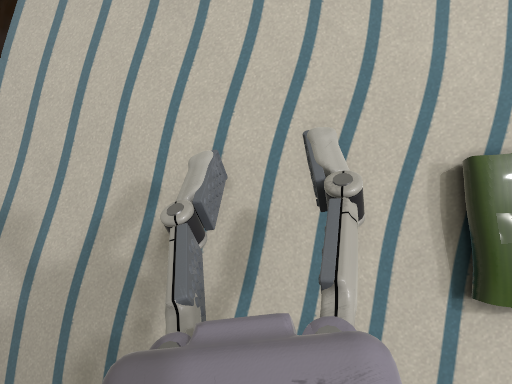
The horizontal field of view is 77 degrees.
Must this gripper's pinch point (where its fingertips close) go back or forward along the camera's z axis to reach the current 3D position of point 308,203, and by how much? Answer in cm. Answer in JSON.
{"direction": "forward", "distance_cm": 7.4}

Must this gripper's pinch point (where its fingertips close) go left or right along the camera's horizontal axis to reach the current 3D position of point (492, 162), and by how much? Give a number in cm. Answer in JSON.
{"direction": "right", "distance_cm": 12.0}

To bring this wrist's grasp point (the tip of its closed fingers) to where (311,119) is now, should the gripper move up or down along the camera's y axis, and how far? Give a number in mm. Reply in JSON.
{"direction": "up", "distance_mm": 40}

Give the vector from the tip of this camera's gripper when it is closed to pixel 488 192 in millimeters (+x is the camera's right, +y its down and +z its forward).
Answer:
(116, 7, 34)

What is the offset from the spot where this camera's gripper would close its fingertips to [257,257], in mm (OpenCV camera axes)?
(-2, 49, 77)

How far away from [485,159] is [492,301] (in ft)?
0.237

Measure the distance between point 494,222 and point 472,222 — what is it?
11 millimetres

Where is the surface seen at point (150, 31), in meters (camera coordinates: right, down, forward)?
(-0.078, -0.119, 0.238)

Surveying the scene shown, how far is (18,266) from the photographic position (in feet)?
0.791

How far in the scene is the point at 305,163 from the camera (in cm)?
20.6

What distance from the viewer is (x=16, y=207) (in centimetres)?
24.7

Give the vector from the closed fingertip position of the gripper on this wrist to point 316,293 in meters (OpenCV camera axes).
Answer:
(0.035, 0.069, 0.068)

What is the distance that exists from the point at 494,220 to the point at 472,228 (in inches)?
0.50

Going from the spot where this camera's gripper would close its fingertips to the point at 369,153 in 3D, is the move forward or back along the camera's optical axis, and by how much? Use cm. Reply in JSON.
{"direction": "forward", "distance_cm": 6.9}

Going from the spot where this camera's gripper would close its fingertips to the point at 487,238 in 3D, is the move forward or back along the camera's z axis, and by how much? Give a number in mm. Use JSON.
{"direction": "forward", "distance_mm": 33}

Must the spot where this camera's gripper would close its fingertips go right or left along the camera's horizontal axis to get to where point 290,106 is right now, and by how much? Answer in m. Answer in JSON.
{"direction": "right", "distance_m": 0.020}

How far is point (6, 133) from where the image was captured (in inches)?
10.04

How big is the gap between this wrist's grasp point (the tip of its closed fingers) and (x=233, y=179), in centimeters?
8.6

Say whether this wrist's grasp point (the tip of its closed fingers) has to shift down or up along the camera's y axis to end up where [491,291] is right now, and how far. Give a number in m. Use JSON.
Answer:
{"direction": "down", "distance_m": 0.057}

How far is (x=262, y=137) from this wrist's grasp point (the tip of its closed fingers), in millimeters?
89
